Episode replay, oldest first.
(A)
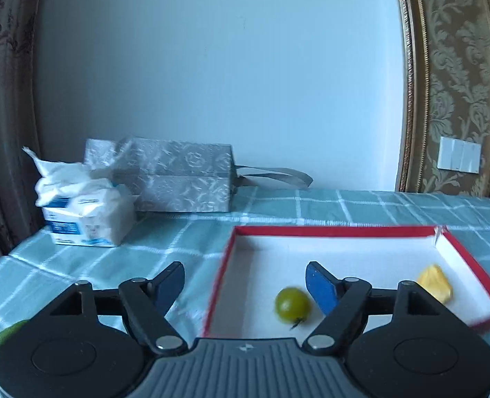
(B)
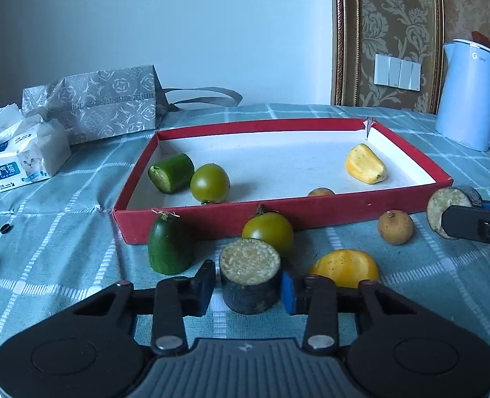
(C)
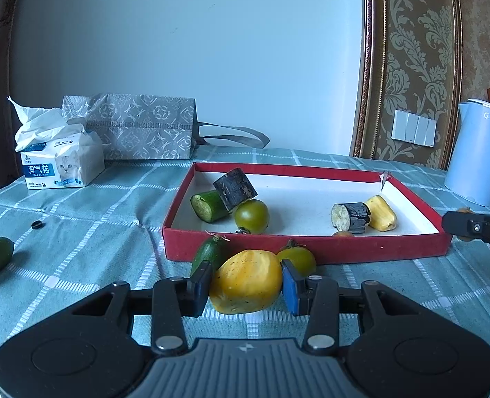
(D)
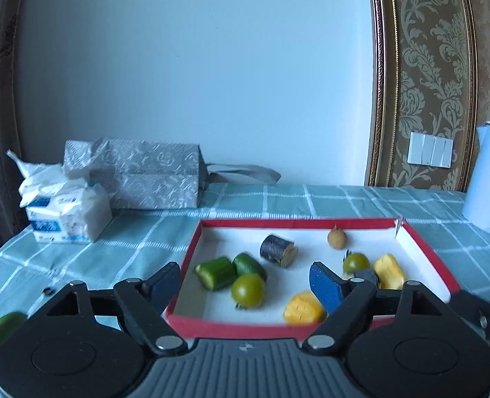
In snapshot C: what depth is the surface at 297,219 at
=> Roughly 30.5 cm.
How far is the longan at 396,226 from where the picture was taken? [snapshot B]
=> That's 17.4 cm.
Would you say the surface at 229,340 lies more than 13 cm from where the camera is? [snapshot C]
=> No
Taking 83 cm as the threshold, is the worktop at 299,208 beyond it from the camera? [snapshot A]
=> No
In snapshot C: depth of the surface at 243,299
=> About 12.5 cm.
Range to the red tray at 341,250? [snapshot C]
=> Approximately 22.0 cm.
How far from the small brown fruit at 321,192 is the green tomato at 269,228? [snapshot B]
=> About 6.4 cm, straight-line.
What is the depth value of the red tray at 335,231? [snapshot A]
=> Depth: 34.1 cm.
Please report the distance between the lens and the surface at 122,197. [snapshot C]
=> Roughly 33.6 cm from the viewpoint.
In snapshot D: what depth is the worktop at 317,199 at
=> About 52.3 cm from the camera.
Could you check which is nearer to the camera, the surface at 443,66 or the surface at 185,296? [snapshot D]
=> That's the surface at 185,296.
